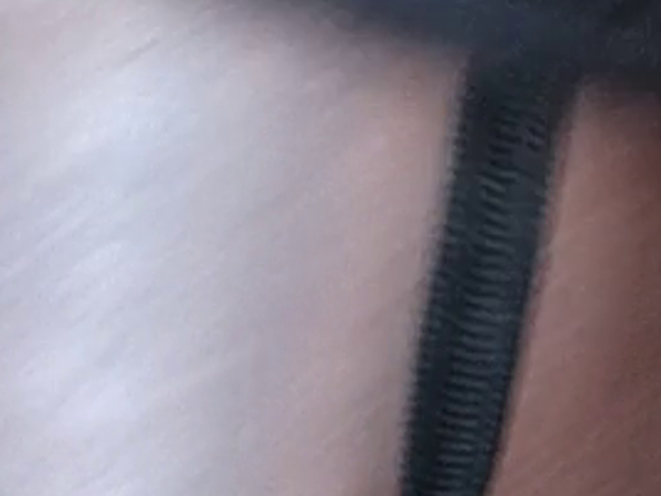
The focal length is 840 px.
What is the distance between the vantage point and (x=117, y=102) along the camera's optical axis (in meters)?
0.08

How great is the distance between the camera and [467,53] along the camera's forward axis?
0.07m

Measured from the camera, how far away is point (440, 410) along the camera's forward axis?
0.08 metres

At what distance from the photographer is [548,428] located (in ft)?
0.26

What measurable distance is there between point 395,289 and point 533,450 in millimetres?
22

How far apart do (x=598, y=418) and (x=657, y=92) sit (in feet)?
0.11

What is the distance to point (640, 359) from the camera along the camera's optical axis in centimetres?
7.9

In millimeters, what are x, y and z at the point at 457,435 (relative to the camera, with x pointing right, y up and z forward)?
(13, -19, 81)

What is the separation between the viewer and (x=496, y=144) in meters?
0.08

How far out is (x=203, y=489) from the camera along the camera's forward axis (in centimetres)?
8.5

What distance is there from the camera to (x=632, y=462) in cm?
8.1

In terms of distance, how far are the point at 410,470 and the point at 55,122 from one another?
5.1 cm

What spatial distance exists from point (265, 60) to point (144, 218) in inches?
0.77

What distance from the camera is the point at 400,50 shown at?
7.6cm

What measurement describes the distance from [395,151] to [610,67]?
0.02m

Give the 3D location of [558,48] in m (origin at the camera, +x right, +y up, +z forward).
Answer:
(0.021, 0.019, 0.074)

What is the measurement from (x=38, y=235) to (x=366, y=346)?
0.04m

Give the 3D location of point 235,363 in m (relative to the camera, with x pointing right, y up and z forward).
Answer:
(-0.010, -0.012, 0.083)
